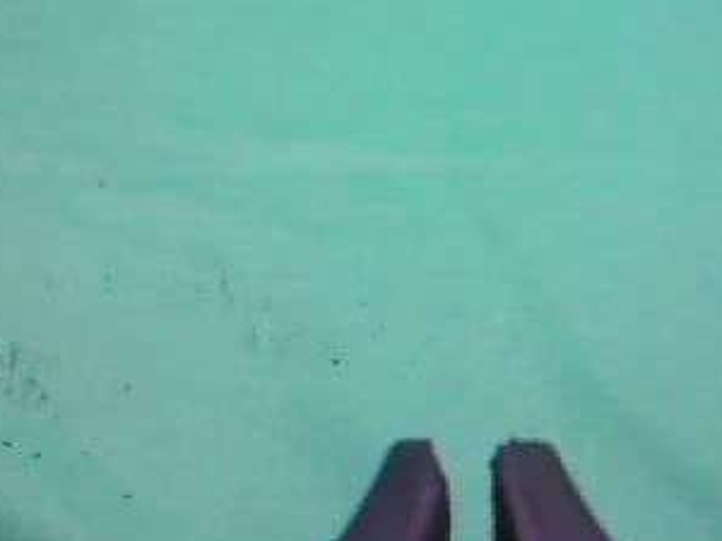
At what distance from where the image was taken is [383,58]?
1.445ft

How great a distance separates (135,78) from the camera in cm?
44.6

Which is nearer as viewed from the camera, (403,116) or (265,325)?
(265,325)

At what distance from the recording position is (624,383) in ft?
1.01

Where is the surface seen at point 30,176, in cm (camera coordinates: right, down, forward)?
(-10.9, -3.2, 40.3)

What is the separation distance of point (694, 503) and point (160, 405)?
13.8 centimetres

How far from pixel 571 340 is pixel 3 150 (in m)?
0.21

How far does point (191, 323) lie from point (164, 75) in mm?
138

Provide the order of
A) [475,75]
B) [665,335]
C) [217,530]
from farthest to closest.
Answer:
[475,75] > [665,335] > [217,530]

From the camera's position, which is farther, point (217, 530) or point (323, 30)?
point (323, 30)

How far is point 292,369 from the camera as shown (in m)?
0.32

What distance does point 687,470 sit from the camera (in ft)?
0.93

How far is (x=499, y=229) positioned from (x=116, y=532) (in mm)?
141

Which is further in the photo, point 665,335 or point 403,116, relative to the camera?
point 403,116

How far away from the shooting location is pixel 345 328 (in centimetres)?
33.2

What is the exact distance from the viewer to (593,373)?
0.31m

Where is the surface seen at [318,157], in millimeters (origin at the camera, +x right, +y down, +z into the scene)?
(-14, -38, 396)

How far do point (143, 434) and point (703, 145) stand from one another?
200 millimetres

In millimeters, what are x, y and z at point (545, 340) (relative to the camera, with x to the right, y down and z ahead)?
(50, 19, 321)

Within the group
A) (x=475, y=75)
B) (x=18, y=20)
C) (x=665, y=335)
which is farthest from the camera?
(x=18, y=20)

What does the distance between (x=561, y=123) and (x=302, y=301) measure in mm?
118

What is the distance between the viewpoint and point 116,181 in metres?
0.40

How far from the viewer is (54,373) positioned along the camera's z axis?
33.0 centimetres
